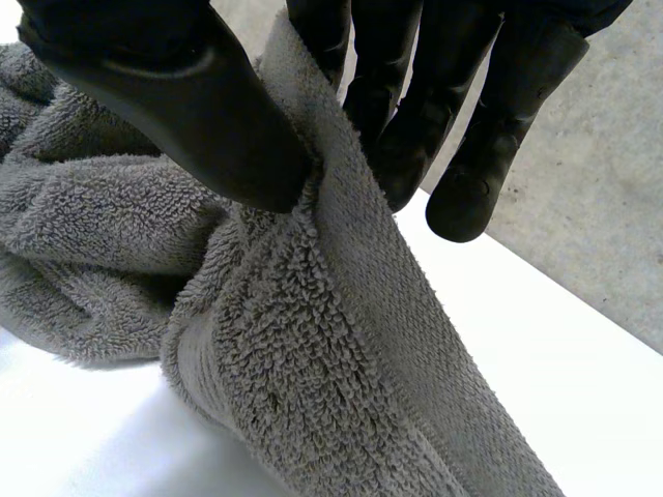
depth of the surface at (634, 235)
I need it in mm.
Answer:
approximately 536 millimetres
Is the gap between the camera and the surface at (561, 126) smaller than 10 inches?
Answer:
no
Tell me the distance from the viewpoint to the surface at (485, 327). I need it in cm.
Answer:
approximately 40.9 centimetres
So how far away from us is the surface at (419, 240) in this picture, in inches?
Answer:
approximately 20.0 inches
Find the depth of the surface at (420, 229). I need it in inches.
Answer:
approximately 21.2 inches
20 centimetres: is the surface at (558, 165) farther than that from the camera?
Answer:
yes
